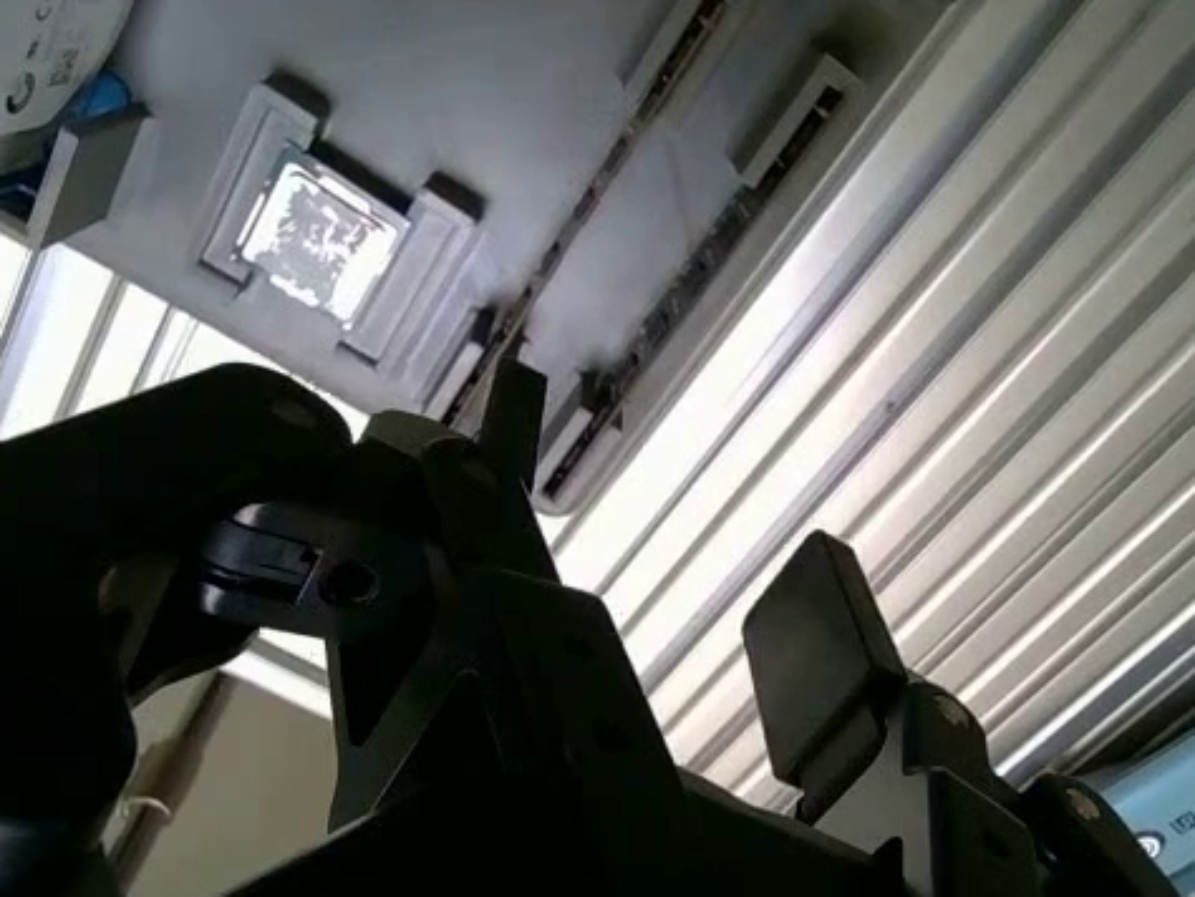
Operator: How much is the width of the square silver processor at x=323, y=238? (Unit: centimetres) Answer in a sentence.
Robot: A grasp on the square silver processor at x=323, y=238 requires a jaw opening of about 4 cm.
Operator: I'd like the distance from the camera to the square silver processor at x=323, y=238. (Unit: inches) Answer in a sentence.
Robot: Relative to the camera, the square silver processor at x=323, y=238 sits at a depth of 11 in.
